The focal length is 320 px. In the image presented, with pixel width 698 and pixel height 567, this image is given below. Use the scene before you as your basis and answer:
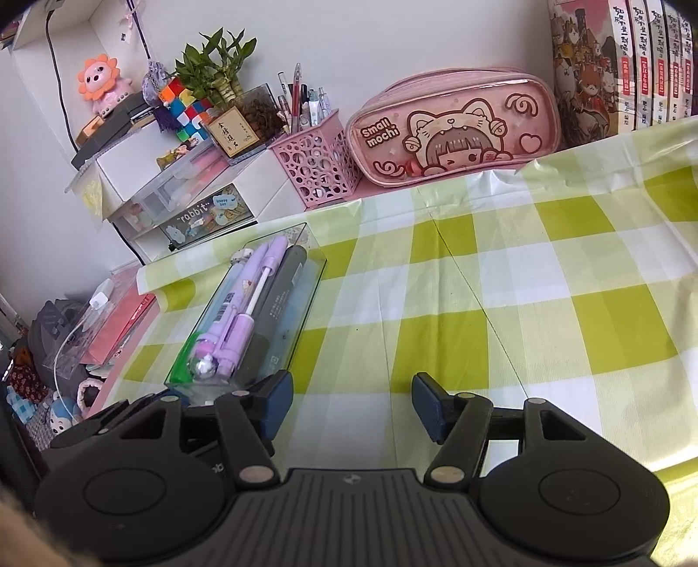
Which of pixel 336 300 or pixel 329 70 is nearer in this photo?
pixel 336 300

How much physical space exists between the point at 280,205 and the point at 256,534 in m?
0.357

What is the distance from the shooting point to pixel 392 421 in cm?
15.8

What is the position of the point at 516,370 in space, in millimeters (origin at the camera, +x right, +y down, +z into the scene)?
(83, 34, 147)

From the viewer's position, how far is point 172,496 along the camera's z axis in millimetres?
47

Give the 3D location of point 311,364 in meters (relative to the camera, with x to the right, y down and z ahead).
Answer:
(-0.026, 0.040, 0.211)

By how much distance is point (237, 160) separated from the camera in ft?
1.209

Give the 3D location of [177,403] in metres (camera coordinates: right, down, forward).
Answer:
(-0.045, 0.026, 0.073)

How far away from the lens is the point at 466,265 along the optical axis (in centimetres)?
21.5

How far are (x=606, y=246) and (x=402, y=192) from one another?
0.189m

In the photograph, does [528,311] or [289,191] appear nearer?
[528,311]

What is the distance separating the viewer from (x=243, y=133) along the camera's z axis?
335 mm

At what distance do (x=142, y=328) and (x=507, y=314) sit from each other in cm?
43.9

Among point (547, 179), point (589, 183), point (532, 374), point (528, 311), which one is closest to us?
point (532, 374)

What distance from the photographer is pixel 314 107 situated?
30.4 centimetres

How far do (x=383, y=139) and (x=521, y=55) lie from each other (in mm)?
203

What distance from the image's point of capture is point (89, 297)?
83.3 centimetres

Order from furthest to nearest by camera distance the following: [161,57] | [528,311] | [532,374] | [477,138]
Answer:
[161,57] > [477,138] > [528,311] > [532,374]

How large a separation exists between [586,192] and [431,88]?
0.166m

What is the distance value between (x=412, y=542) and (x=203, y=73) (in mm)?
451

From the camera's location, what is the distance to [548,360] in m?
0.141

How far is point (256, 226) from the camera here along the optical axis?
32.2 cm

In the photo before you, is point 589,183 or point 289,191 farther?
point 289,191
